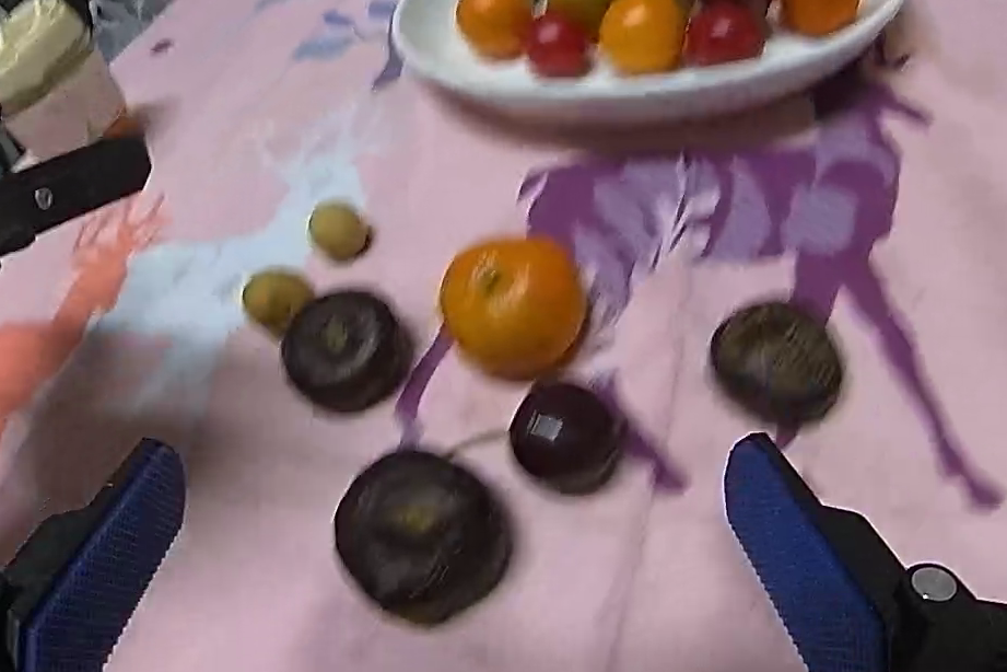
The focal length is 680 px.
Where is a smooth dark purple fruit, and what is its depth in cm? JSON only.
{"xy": [564, 433], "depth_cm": 15.8}
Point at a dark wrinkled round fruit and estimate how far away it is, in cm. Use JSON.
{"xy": [425, 542], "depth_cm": 13.4}
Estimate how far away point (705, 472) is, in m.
0.156
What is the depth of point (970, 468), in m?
0.125
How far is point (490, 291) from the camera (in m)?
0.185
